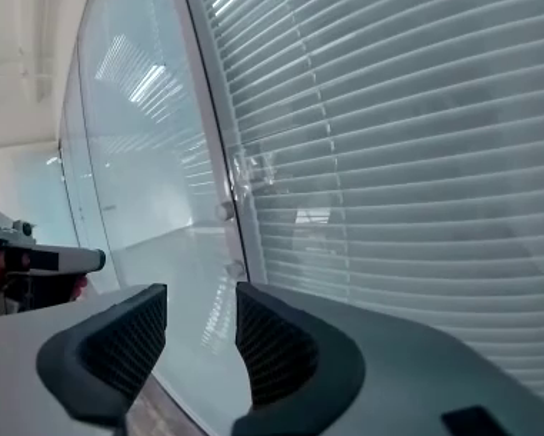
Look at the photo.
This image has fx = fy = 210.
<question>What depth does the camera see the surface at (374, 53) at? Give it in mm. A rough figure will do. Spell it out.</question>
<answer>Two hundred nine millimetres.</answer>
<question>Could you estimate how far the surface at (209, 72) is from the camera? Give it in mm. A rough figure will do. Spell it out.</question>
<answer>Three hundred four millimetres.</answer>
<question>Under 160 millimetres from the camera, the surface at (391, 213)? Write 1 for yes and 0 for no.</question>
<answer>0</answer>
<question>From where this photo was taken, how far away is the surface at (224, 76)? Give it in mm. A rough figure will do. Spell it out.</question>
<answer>Three hundred twenty millimetres.</answer>
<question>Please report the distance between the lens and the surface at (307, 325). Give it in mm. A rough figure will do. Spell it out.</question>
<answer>Eighty millimetres.</answer>
